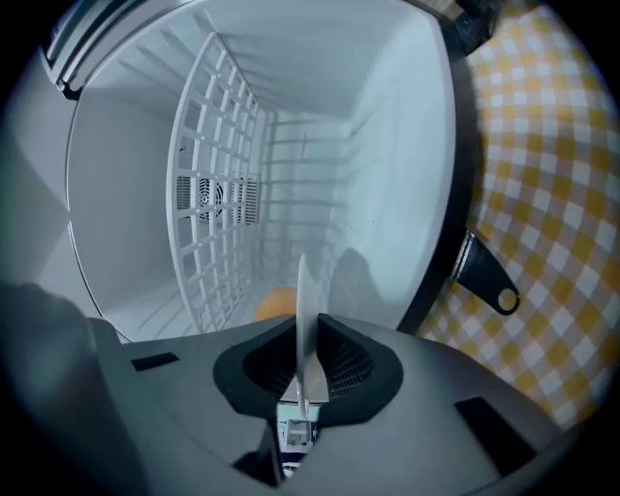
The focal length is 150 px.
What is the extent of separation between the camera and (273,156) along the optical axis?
233 mm

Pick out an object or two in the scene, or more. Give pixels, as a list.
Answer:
- orange [274,301]
- wire shelf [217,183]

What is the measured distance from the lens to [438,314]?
8.8cm

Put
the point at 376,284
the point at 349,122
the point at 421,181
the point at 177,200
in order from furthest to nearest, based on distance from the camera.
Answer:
the point at 177,200 > the point at 349,122 > the point at 376,284 > the point at 421,181

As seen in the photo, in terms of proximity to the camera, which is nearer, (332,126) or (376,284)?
(376,284)

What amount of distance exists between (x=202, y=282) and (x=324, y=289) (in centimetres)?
19.7

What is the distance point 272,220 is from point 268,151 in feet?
0.41

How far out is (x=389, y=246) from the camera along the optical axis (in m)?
0.10

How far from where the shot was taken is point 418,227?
73 mm

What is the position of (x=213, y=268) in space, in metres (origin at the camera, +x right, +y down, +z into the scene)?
(-0.125, 0.030, 0.165)

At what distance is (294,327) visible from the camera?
9.0cm

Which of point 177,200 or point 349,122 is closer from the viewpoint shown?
point 349,122

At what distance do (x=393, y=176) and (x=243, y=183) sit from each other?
0.705 ft

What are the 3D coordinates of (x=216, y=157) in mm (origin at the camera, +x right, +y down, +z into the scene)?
(-104, -96, 129)

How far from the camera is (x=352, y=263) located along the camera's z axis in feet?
0.52

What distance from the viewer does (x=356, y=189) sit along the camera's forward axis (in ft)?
0.56

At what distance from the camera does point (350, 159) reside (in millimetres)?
200

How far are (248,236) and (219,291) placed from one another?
0.13m
